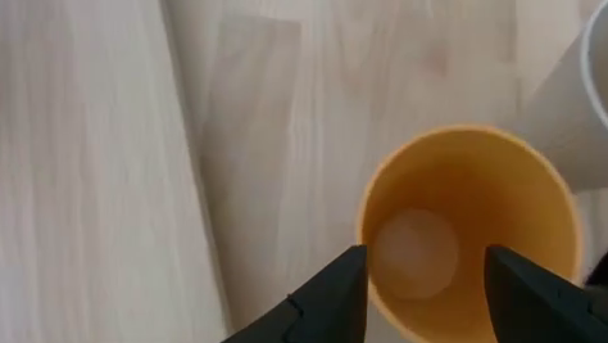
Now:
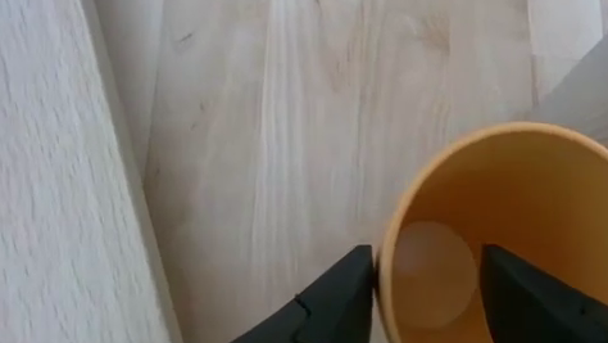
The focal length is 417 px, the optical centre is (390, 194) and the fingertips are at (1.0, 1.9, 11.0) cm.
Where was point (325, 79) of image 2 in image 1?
[342, 91]
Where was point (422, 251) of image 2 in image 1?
[414, 231]
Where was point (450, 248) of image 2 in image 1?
[438, 232]
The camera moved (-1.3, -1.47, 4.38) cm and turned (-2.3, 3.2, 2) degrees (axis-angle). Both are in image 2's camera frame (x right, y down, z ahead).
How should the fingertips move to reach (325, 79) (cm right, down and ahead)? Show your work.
Match in image 1: (342, 91)
Lens distortion: small, but there's too little parallax to triangulate reliably
Estimated depth ≈ 20.8 cm
Right of the camera = (x - centre x) × depth / focal length = (325 - 390) × 20.8 / 417 = -3.2 cm
Down from the camera = (y - centre y) × depth / focal length = (79 - 194) × 20.8 / 417 = -5.7 cm
From the fingertips = (right, down, depth) - fingertips = (-3.2, -5.7, 20.8) - (1.0, 1.9, 11.0) = (-4.2, -7.6, 9.8) cm
Between the fingers? no
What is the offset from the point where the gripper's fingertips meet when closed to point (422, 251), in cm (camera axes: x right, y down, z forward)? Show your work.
Match in image 1: (414, 231)
Lens distortion: small
Corrected for the turn = (414, 231) rotated by (2.3, -3.2, -2) degrees = (392, 214)
Disparity in y = 214 - 251 = -37 px
Pixels from centre = 214 - 194 = 20 px
Depth = (focal length × move down - pixels from centre × move ahead) / disparity = (417 × (-1.47) - 20 × 4.38) / (-37) = (-612.99 - 87.6) / (-37) = -700.59 / (-37) = 18.9 cm
Right of the camera = (x - centre x) × depth / focal length = (422 - 390) × 18.9 / 417 = 1.5 cm
Down from the camera = (y - centre y) × depth / focal length = (251 - 194) × 18.9 / 417 = 2.6 cm
From the fingertips = (right, down, depth) - fingertips = (1.5, 2.6, 18.9) - (1.0, 1.9, 11.0) = (0.5, 0.7, 7.9) cm
Between the fingers? no
